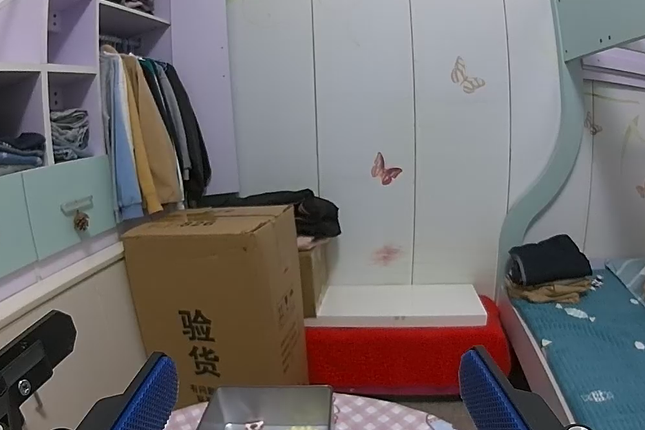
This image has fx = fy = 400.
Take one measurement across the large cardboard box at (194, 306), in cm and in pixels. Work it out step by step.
True span ≈ 52.8 cm
Edges: (136, 314), (301, 293)
Span in the image = √((301 − 136)² + (314 − 293)²) = 166 px
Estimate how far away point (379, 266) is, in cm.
173.3
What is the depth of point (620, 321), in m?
1.100
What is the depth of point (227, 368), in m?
1.136
